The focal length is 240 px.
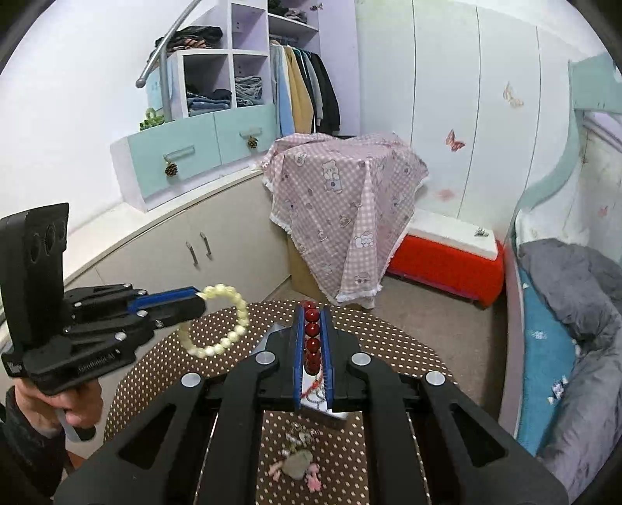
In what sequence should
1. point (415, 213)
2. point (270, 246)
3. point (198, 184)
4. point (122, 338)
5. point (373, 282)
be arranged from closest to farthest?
1. point (122, 338)
2. point (198, 184)
3. point (373, 282)
4. point (270, 246)
5. point (415, 213)

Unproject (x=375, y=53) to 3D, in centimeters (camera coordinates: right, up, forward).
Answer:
(39.9, 121.3, 103.6)

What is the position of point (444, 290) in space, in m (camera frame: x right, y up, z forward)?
(0.859, -0.237, 1.346)

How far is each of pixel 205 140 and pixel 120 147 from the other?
350mm

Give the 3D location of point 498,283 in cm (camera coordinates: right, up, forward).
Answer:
(105.0, -16.8, 102.8)

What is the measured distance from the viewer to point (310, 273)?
126.3cm

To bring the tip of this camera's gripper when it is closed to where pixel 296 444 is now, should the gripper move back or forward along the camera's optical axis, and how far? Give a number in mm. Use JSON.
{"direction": "forward", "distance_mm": 98}

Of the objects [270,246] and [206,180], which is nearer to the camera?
[206,180]

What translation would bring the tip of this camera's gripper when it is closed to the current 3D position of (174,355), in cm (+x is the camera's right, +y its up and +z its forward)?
(-23.3, -13.7, 20.8)

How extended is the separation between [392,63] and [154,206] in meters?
1.458

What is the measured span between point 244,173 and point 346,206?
0.450 metres

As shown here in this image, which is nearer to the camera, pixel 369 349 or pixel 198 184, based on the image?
pixel 369 349

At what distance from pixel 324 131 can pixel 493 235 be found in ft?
3.939

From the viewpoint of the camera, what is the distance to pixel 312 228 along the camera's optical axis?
1075 millimetres

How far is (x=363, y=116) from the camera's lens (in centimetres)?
132.8

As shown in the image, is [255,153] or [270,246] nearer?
[255,153]

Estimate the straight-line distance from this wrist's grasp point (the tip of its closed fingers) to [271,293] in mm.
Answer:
1256

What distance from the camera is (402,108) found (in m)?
1.176

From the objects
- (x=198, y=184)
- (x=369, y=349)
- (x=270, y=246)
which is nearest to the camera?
(x=369, y=349)

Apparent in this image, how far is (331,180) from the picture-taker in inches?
35.92

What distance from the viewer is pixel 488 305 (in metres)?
1.123

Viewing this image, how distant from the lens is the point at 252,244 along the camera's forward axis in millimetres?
1080

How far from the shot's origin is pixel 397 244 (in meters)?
1.264

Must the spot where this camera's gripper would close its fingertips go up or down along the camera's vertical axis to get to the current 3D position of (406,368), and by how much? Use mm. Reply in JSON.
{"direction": "down", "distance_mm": 134}

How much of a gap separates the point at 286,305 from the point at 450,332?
1.096 m

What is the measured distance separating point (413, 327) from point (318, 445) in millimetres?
1097

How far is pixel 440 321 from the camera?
116.7 cm
